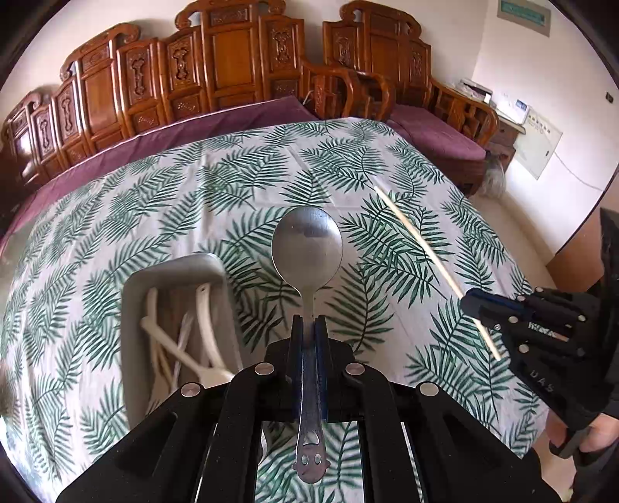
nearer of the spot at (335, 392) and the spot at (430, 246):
spot at (335, 392)
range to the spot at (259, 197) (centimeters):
35.6
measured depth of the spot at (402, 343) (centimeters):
23.6
